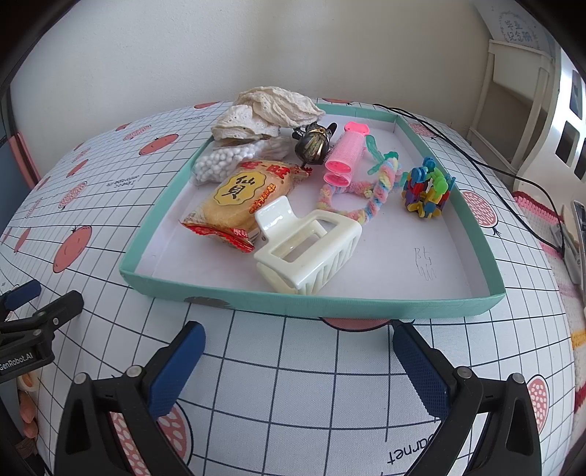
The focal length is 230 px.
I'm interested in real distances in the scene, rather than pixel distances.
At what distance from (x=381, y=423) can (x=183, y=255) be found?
0.524 ft

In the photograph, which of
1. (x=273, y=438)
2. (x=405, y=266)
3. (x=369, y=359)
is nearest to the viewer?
(x=273, y=438)

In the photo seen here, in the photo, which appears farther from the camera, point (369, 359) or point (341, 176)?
point (341, 176)

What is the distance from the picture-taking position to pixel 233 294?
102 millimetres

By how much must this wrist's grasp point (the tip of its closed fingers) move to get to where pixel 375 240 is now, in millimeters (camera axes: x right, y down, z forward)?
(54, -49, 20)

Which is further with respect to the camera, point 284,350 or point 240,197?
point 240,197

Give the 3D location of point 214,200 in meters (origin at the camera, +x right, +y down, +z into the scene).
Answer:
(-0.053, -0.037, 0.136)

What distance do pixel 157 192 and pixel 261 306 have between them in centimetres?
17.9

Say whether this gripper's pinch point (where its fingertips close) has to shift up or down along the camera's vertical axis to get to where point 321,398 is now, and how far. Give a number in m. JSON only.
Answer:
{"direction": "down", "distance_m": 0.032}

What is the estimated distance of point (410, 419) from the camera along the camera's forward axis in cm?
8.3

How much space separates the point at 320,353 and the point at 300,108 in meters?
0.21

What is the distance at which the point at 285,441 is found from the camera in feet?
0.27

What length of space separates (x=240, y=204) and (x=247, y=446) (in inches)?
5.35

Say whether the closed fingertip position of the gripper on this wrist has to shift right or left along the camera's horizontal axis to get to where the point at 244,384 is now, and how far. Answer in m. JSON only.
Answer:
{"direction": "left", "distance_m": 0.027}

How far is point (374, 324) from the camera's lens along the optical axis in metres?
0.12

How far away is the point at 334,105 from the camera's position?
0.868ft

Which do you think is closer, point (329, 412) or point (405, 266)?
point (329, 412)

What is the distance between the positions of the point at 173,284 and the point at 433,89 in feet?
2.00

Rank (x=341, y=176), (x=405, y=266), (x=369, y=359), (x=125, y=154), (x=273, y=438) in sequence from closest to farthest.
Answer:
(x=273, y=438) → (x=369, y=359) → (x=405, y=266) → (x=341, y=176) → (x=125, y=154)

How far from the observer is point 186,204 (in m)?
0.17

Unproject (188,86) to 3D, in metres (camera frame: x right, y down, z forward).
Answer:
(-0.286, -0.454, 0.416)

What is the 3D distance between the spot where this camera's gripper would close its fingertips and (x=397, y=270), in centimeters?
7.0

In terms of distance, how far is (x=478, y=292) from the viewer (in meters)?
0.12

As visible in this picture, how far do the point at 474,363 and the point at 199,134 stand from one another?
1.339 feet

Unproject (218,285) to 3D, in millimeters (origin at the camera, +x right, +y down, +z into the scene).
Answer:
(-48, 16, 131)

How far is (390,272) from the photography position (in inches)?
5.28

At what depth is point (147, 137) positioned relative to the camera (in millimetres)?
312
